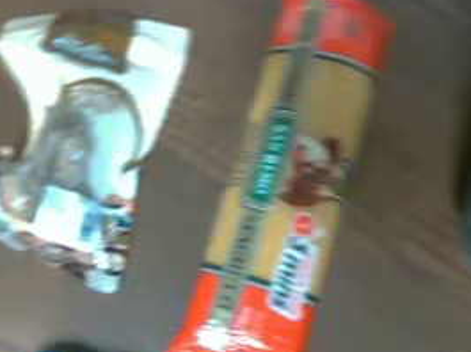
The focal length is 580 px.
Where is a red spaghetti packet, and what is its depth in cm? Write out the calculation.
Location: (242, 338)
Opposite edges: (233, 174), (339, 202)
Size in pixels = √((339 − 233)² + (202 − 174)²) = 110 px
Physical size ≈ 8.0 cm
Distance from the camera = focal length × physical size / size in pixels = 580 × 8.0 / 110 = 42.2 cm
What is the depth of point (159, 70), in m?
0.48
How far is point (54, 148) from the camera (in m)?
0.44
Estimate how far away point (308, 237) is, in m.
0.41
